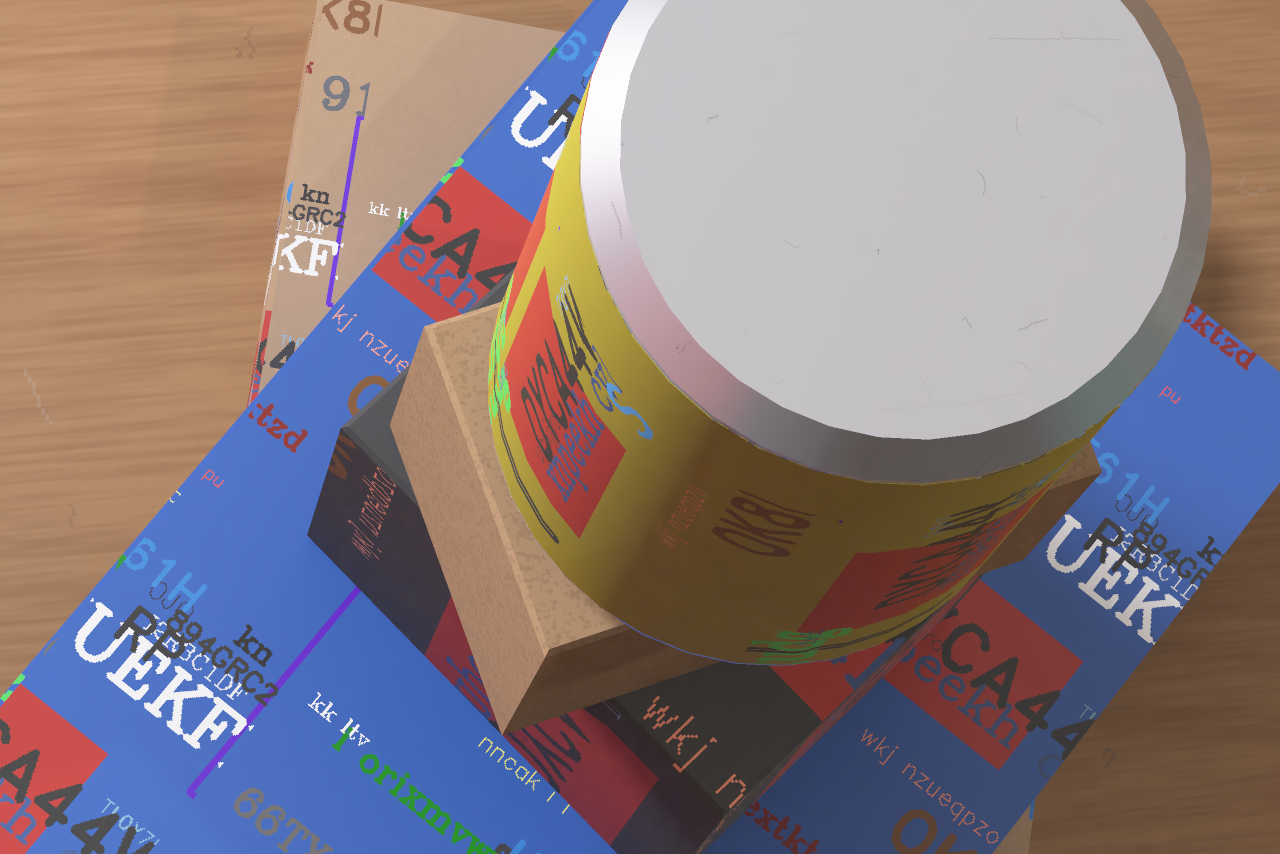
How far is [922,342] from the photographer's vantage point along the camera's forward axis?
0.608 meters

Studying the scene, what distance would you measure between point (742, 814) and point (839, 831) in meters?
0.015

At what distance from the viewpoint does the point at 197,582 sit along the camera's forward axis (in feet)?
2.723

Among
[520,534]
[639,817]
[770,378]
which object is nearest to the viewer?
[770,378]

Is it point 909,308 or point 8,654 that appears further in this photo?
point 8,654

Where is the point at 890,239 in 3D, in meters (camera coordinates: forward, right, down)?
(0.611, 0.029, -0.021)

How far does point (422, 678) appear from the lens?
83.1cm

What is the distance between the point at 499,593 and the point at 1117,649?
155 mm

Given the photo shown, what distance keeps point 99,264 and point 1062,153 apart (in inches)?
12.10

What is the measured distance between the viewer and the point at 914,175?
613mm

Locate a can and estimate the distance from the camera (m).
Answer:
(838, 302), 0.608 m

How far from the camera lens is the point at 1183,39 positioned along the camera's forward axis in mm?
926

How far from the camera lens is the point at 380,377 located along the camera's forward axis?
2.763 feet

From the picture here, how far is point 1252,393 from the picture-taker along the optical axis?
2.823 feet

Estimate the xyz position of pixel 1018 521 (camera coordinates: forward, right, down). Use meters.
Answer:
(0.669, 0.047, 0.012)

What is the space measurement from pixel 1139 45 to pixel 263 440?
25.0cm

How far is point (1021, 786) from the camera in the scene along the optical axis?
0.839 metres

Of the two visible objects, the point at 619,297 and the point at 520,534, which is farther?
the point at 520,534
